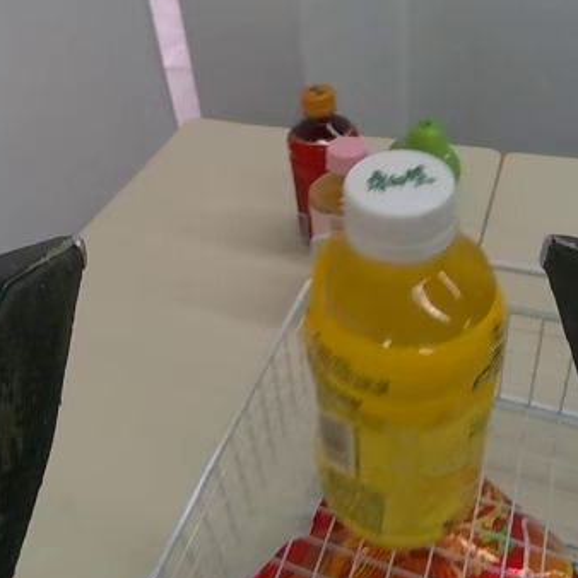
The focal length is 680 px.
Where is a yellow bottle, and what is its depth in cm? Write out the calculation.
Position in the image: (404, 329)
Opposite edges: (306, 334), (500, 364)
Span in the image = √((500 - 306)² + (364 - 334)²) = 196 px
Real span ≈ 5.2 cm
Distance = focal length × real span / span in the image = 680 × 5.2 / 196 = 18.0 cm
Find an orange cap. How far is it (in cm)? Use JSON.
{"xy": [317, 98], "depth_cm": 54.4}
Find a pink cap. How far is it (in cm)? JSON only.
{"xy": [344, 149], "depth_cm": 48.0}
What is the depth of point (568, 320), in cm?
9.6
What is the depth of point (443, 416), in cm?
17.9
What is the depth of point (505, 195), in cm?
63.5
